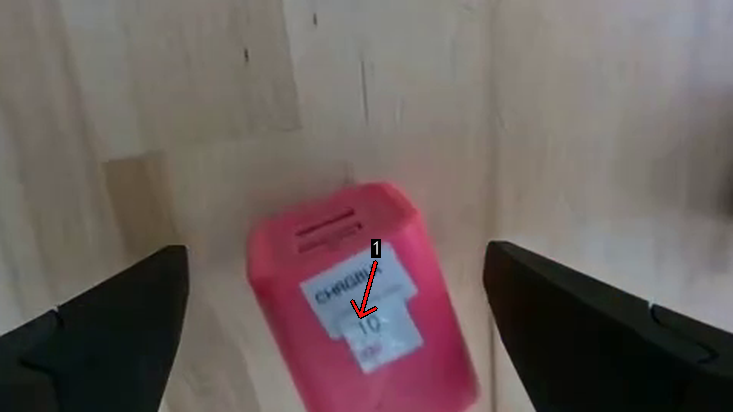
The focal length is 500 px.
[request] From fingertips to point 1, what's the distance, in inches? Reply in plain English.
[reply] approx 1.1in
